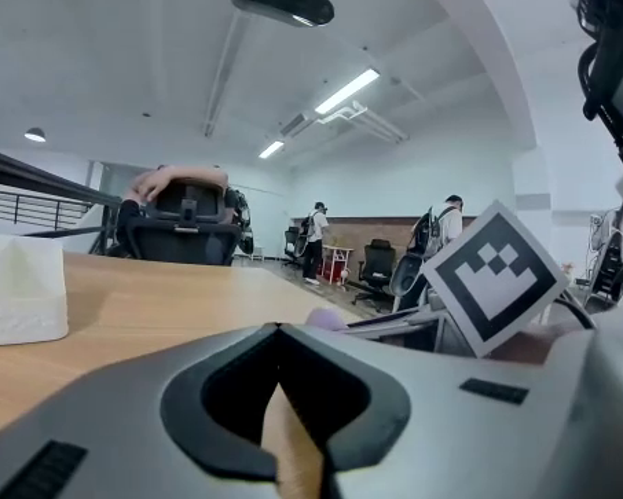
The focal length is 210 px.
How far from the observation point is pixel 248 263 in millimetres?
5344

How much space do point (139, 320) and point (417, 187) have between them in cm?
369.7

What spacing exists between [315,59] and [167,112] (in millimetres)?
3977

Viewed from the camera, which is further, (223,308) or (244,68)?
(244,68)

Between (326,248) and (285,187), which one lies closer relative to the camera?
(326,248)

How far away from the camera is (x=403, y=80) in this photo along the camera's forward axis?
2069 millimetres

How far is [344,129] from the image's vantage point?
149.10 inches

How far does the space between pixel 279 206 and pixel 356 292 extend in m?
3.569

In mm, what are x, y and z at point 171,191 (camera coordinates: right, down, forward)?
(-571, -232, 707)

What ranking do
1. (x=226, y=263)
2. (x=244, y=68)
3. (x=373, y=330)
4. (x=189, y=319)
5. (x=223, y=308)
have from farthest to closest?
(x=244, y=68), (x=226, y=263), (x=223, y=308), (x=189, y=319), (x=373, y=330)

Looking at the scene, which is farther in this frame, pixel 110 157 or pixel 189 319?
pixel 110 157

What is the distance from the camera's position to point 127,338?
7.37 inches

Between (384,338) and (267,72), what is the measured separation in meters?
3.827

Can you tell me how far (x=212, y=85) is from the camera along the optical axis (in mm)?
2918

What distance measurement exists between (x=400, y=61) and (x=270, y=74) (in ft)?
6.550

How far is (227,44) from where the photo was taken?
186.3cm

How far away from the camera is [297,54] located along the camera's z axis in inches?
86.46

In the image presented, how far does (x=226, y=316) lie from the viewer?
33.3 centimetres

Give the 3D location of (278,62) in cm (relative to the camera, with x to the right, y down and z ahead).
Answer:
(-38.3, -278.3, 236.0)

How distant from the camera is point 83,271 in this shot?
0.318 meters

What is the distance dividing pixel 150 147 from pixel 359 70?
510.1 centimetres

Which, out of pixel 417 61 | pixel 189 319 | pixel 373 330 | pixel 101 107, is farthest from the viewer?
pixel 101 107

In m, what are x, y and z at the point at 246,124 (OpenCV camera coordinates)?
(-1.490, -3.041, 4.308)
